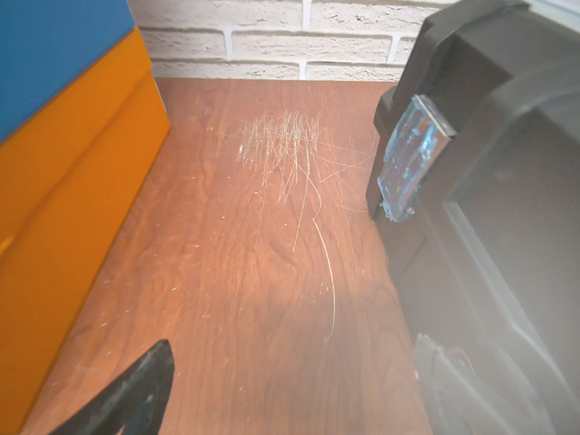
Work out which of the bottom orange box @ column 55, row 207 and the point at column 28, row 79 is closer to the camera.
The point at column 28, row 79
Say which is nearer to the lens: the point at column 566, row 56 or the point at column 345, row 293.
The point at column 566, row 56
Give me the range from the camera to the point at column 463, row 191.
Around 12.3 cm
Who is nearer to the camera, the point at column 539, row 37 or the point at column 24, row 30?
The point at column 539, row 37
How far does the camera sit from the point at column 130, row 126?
Around 25.6 cm
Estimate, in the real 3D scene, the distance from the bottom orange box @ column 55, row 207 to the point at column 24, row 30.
Around 10.2 cm
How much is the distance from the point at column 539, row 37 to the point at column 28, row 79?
Around 27.6 cm
